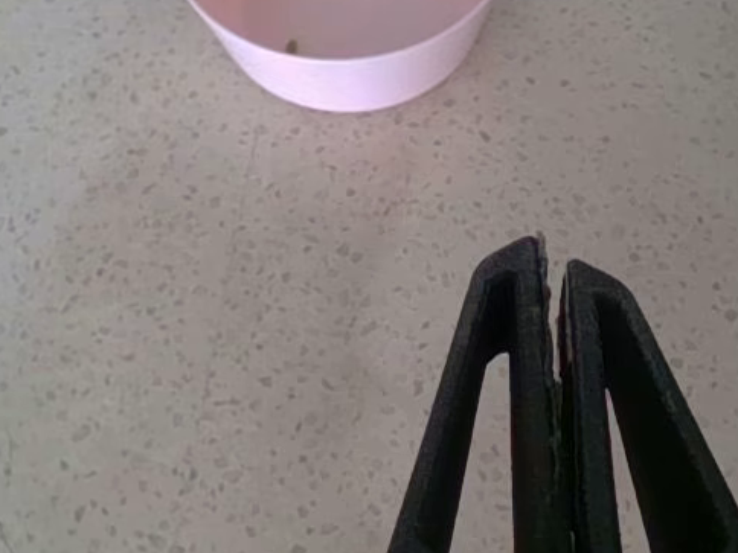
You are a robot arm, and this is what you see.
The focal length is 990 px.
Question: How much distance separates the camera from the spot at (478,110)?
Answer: 34.2 cm.

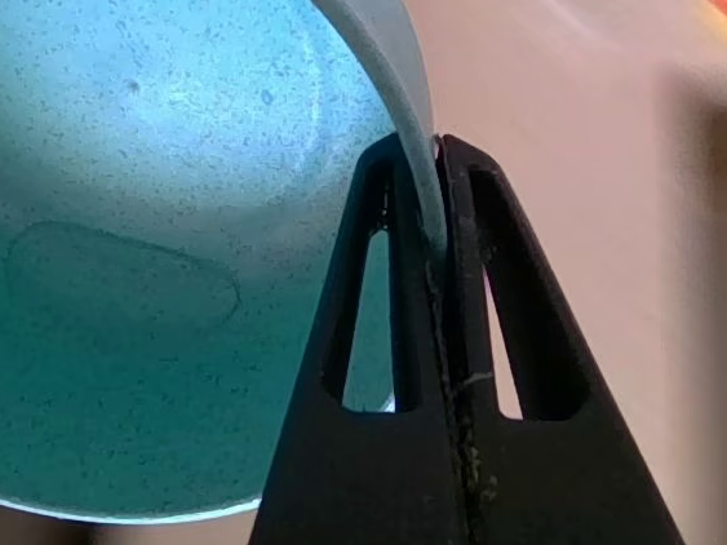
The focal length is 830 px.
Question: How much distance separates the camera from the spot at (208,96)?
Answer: 16.8 cm.

